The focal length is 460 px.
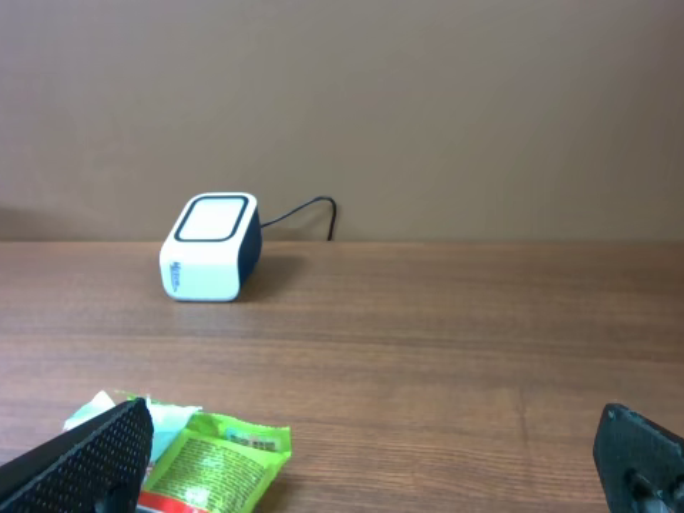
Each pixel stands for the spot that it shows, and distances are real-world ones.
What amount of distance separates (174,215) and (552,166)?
20.35 inches

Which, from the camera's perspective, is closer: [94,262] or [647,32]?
[647,32]

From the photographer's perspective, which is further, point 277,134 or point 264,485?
point 277,134

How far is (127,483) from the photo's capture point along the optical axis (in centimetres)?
8.9

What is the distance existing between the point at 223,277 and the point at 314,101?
241 millimetres

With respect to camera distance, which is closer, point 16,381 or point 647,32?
point 16,381

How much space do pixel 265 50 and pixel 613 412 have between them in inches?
22.11

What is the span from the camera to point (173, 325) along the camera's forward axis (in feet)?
1.583

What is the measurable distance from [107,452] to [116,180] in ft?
2.177

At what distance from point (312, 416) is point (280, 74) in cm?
40.5

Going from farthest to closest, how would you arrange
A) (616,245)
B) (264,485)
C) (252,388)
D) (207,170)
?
(207,170), (616,245), (252,388), (264,485)

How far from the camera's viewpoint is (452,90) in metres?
0.535

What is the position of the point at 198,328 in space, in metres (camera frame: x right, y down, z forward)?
(-0.142, 0.072, 0.473)

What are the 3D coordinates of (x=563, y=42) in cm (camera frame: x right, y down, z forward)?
(24.5, -23.8, 49.2)

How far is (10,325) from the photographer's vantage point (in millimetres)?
507

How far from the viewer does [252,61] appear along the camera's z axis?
563 mm

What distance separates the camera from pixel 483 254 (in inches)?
22.44

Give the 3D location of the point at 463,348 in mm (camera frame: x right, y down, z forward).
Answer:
(109, 82, 407)

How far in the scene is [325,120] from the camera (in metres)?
0.578

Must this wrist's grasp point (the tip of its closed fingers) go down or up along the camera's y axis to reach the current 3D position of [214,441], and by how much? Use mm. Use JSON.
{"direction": "down", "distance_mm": 76}

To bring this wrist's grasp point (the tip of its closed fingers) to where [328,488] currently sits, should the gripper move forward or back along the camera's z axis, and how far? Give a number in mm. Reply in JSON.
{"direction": "forward", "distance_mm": 198}

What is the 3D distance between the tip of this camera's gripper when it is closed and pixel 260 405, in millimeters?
291

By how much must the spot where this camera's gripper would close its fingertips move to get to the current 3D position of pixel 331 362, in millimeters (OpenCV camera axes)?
(-15, 58, 310)

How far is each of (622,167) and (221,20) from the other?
1.673 feet

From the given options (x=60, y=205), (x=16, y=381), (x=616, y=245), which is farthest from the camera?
(x=60, y=205)

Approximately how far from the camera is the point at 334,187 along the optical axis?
0.616m

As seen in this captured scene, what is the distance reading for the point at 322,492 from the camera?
11.43 inches
